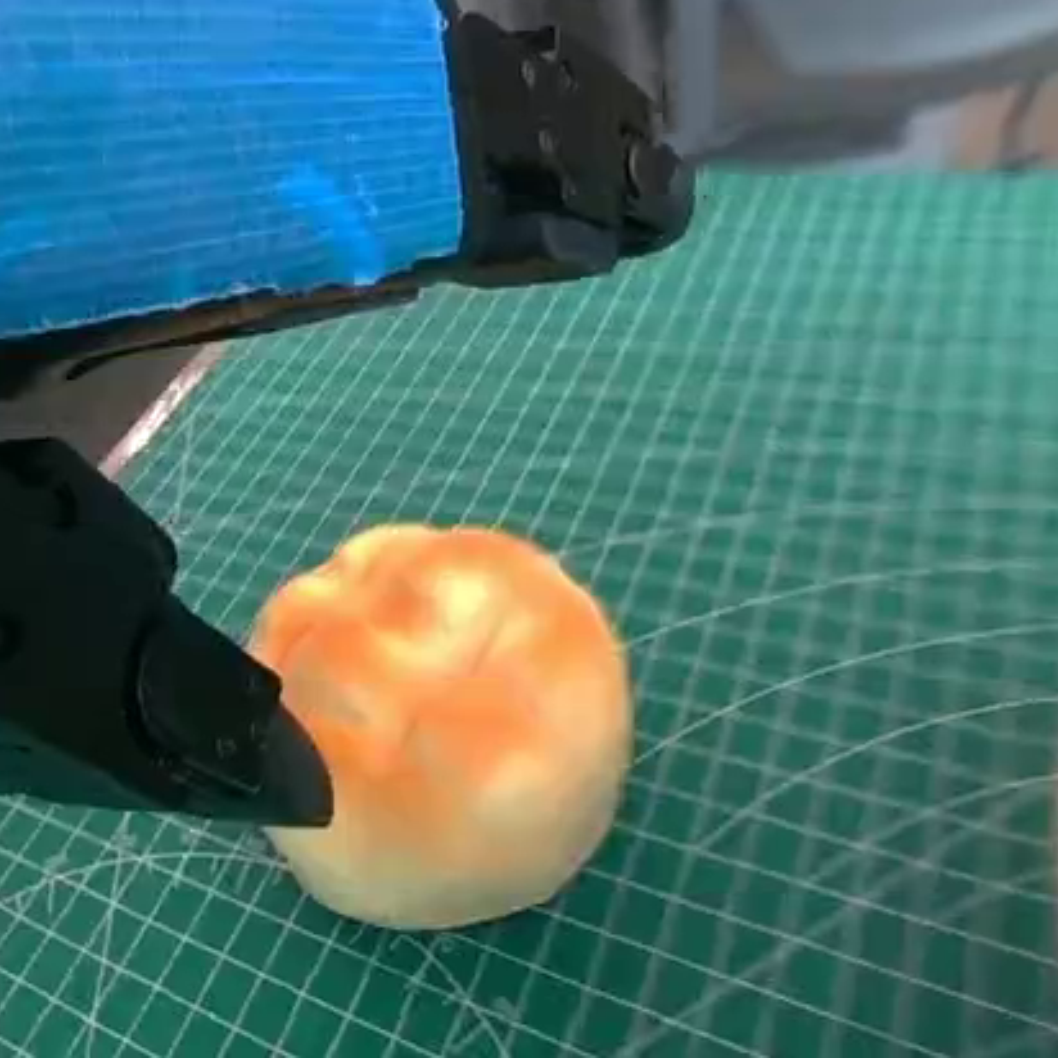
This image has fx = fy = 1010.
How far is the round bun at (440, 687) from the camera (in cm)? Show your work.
Real size ≈ 7.0 cm
Endpoints: (423, 525), (467, 923)
Apparent size = √((467 - 423)² + (923 - 525)²) = 400 px
Depth = focal length · real size / apparent size = 1010 · 7.0 / 400 = 17.7 cm
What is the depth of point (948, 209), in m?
0.302
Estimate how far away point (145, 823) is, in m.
0.218
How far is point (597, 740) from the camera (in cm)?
17.0
